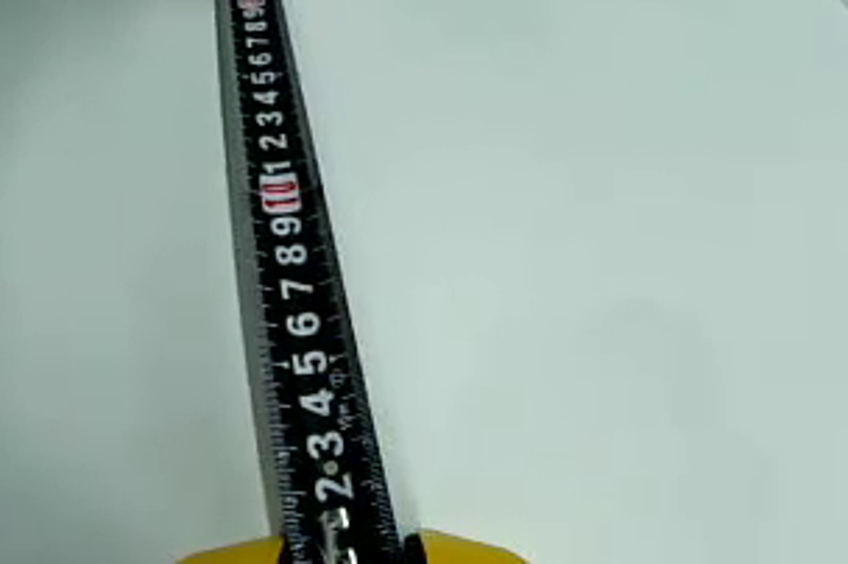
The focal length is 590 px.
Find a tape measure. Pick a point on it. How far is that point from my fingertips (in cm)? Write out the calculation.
Where the fingertips would meet: pixel (366, 513), depth ~ 12.5 cm
Tape measure: pixel (311, 409), depth ~ 13.6 cm
Forward = object depth - fingertip depth = 13.6 - 12.5 = 1.1 cm
Right of the fingertips ~ -1.3 cm
Down from the fingertips ~ -2.3 cm
Distance = sqrt(forward**2 + right**2 + down**2) = sqrt(1.1**2 + (-1.3)**2 + (-2.3)**2) = 2.9 cm
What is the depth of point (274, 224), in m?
0.166
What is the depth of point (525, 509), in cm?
13.3
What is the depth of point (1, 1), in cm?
24.6
